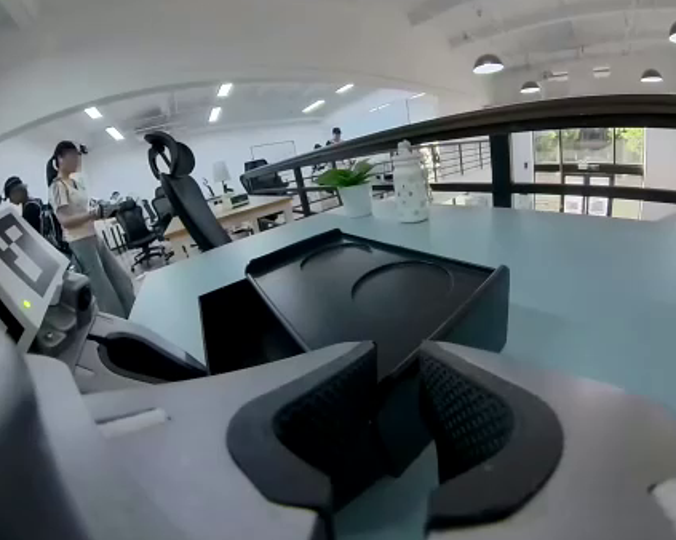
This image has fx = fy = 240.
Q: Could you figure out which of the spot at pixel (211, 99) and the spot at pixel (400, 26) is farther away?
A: spot at pixel (211, 99)
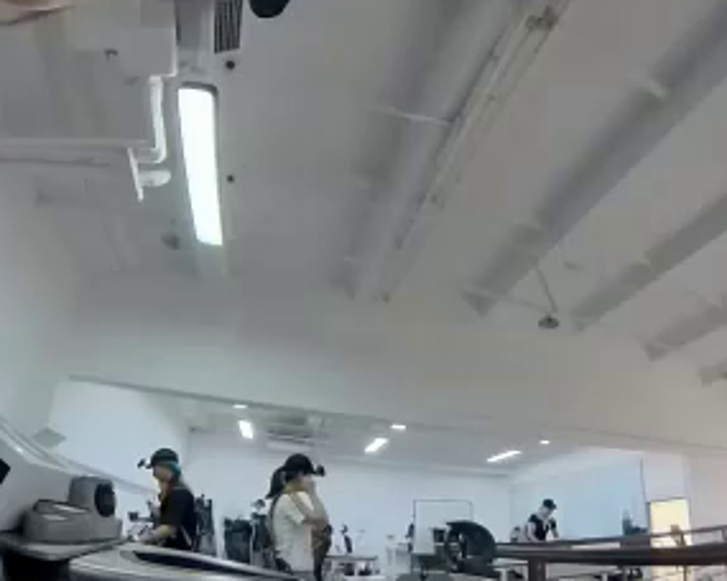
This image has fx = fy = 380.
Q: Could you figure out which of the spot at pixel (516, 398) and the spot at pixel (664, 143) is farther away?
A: spot at pixel (516, 398)
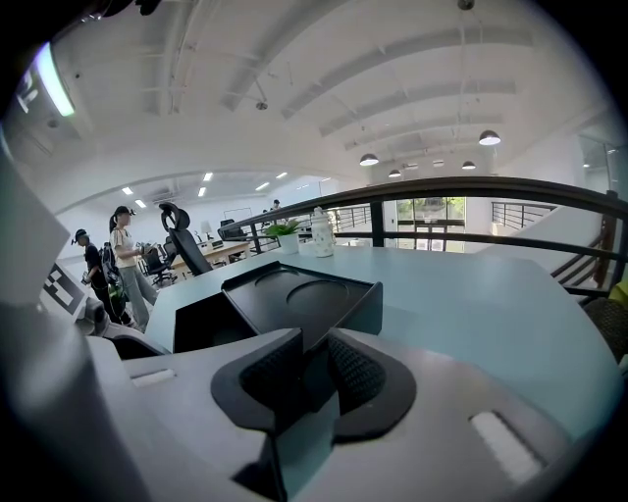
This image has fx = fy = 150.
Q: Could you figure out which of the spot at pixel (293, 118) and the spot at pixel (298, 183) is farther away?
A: spot at pixel (298, 183)
